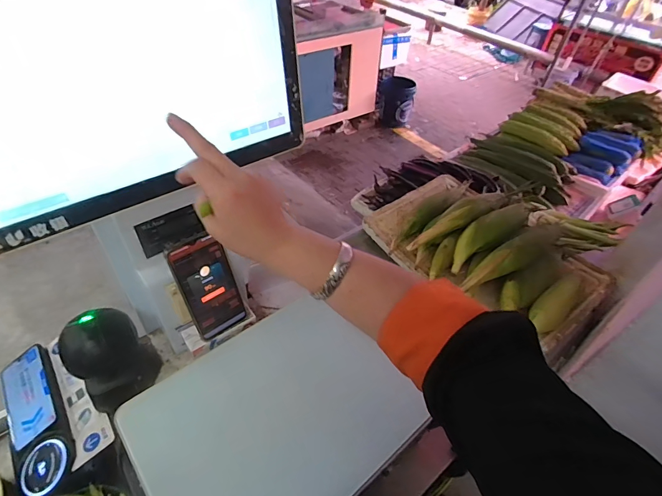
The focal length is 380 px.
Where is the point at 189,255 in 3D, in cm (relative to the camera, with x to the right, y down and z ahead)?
(-18.9, 1.0, 50.3)

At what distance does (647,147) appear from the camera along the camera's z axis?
1697mm

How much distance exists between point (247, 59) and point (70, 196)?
235 mm

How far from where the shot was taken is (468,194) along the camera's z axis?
111.4 centimetres

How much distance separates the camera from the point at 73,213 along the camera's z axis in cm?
37.2

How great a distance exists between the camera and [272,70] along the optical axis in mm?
449

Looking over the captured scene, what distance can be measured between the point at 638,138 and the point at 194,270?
2.04 metres

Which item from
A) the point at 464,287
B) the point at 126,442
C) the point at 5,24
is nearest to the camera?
the point at 5,24

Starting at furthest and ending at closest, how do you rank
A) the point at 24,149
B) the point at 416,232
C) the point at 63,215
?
the point at 416,232 → the point at 63,215 → the point at 24,149

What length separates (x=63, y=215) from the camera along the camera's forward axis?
0.37m

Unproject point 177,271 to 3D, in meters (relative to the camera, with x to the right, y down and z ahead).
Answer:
(-0.204, 0.032, 0.499)

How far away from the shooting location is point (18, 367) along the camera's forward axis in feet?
2.06

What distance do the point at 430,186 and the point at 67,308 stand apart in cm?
194.9

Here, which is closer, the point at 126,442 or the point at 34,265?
the point at 126,442

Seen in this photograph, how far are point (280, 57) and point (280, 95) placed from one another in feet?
0.14

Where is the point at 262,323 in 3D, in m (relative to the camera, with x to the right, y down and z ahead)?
(-0.112, 0.123, 0.612)

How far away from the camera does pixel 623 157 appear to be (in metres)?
1.59

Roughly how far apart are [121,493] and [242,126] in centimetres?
53.7

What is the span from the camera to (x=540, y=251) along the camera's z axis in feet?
2.86

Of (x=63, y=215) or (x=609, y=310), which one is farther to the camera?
(x=609, y=310)

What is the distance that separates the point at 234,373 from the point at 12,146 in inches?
15.54

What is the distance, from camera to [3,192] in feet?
1.09

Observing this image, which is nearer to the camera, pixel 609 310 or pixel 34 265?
pixel 609 310
